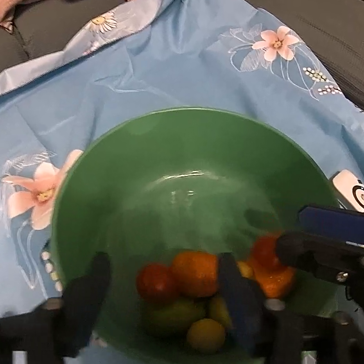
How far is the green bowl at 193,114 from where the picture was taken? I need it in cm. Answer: The depth is 22 centimeters.
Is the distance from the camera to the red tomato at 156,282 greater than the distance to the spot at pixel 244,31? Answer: no
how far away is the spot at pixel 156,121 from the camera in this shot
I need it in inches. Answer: The depth is 8 inches.
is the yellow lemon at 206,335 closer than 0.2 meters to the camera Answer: yes
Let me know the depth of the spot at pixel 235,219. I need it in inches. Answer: Depth: 9 inches.
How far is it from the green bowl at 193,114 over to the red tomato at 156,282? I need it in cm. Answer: My estimate is 15 centimeters.
